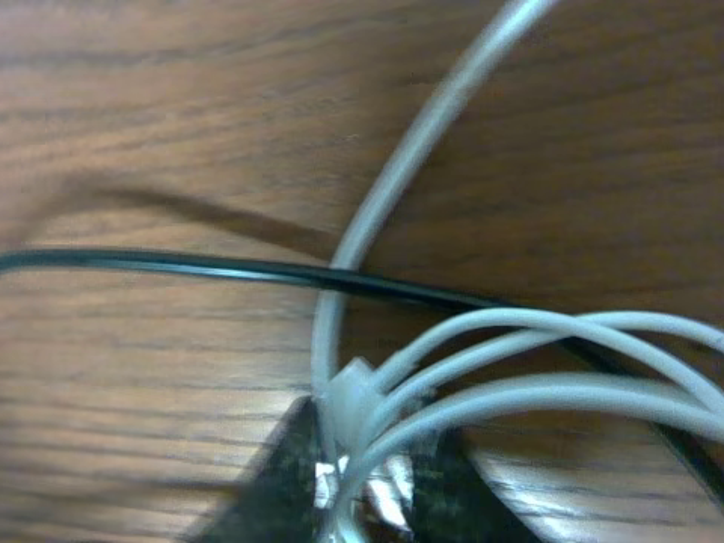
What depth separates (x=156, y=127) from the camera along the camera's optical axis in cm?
10.6

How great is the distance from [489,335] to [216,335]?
59 mm

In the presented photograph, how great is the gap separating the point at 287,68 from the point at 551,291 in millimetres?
66

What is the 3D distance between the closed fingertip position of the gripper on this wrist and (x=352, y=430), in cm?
0.6

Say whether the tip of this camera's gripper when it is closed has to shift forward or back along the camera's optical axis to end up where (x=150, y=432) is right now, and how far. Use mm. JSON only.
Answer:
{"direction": "forward", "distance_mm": 23}

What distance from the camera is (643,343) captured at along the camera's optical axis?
8.6 centimetres

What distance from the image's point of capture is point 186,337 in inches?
4.38

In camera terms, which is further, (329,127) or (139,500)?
(139,500)

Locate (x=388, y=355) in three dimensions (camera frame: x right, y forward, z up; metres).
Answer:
(0.005, 0.099, -0.017)

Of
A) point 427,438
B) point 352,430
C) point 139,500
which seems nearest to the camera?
point 427,438

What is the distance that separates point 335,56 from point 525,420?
0.079 m

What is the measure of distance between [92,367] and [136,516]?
0.040 meters

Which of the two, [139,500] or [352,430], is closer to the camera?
[352,430]

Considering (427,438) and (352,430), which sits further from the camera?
(352,430)

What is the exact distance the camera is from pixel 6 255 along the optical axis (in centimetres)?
12.2

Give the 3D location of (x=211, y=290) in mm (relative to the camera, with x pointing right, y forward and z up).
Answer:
(-33, 108, -4)

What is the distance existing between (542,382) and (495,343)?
0.011 m

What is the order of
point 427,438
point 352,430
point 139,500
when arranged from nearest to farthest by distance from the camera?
point 427,438
point 352,430
point 139,500

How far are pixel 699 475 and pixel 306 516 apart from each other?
0.070m

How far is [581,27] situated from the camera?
83 mm

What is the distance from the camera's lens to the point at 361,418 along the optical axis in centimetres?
10.1

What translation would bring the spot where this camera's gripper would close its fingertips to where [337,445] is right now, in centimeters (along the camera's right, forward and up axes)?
(-0.4, 0.7, -0.2)

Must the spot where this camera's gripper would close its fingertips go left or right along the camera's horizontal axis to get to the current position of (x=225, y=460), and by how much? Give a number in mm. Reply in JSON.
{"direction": "left", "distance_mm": 30}

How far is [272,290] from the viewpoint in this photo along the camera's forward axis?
0.104m

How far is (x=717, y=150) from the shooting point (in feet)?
0.263

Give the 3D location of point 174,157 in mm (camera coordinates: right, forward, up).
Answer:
(-41, 106, 25)

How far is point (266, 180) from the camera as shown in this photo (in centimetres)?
10.1
